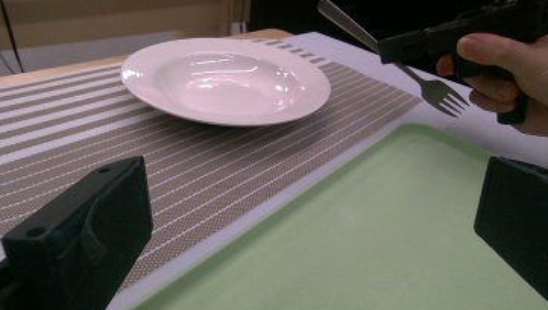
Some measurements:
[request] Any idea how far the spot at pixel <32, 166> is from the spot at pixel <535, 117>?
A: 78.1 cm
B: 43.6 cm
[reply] B
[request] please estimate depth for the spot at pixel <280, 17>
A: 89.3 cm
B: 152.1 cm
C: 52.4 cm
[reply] B
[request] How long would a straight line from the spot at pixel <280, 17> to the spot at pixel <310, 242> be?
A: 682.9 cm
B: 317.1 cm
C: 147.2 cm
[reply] C
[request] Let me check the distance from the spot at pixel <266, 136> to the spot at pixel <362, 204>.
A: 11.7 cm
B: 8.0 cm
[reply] A
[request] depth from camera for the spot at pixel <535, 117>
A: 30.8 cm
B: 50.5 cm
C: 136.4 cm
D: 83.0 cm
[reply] A
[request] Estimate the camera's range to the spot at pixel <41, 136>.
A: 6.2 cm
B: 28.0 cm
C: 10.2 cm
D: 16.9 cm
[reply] B
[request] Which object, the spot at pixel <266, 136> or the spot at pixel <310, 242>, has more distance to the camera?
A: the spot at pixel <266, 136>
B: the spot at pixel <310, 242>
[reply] A
